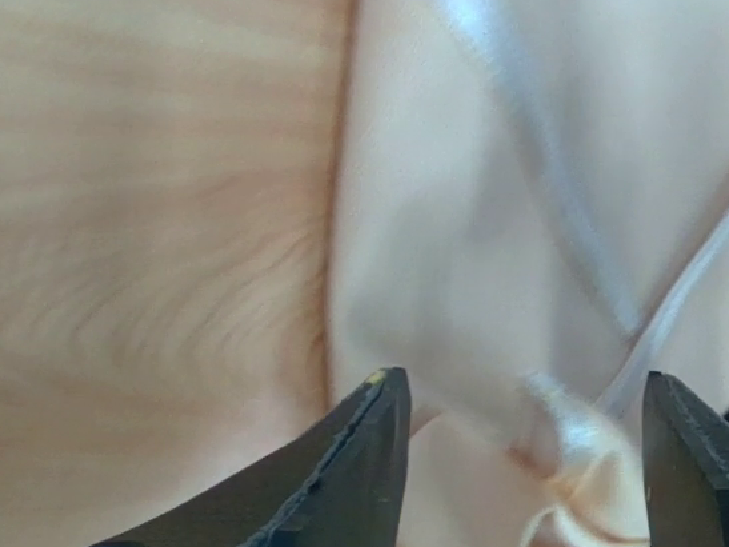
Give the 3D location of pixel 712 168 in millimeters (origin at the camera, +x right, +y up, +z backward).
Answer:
(124, 38, -294)

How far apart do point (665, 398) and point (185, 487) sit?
0.116m

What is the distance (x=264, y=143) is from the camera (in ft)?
0.703

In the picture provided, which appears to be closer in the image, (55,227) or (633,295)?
(55,227)

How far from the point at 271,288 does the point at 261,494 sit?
12.0cm

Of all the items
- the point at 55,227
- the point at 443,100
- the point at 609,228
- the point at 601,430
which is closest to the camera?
the point at 601,430

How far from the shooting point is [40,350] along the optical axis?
18.8cm

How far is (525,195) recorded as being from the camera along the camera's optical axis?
0.822 ft

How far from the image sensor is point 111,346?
195 millimetres

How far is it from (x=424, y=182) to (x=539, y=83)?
0.178 ft

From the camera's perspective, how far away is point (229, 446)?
0.673 feet

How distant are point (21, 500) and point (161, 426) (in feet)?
0.097

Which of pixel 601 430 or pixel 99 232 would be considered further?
pixel 99 232

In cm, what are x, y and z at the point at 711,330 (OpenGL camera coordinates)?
(12.0, -2.0, -28.5)

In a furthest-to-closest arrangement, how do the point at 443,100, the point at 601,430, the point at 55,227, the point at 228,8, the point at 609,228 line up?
1. the point at 609,228
2. the point at 443,100
3. the point at 228,8
4. the point at 55,227
5. the point at 601,430

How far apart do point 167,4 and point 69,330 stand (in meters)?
0.075

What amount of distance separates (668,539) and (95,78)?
15.0 centimetres

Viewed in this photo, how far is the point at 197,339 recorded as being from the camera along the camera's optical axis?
20.4 centimetres

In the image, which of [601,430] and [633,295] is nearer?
[601,430]

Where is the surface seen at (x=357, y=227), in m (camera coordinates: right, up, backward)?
(-0.001, 0.012, -0.222)

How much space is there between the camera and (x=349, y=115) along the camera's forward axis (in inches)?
8.89

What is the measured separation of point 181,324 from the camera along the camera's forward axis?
7.96 inches

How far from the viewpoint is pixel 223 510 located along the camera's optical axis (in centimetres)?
9.1
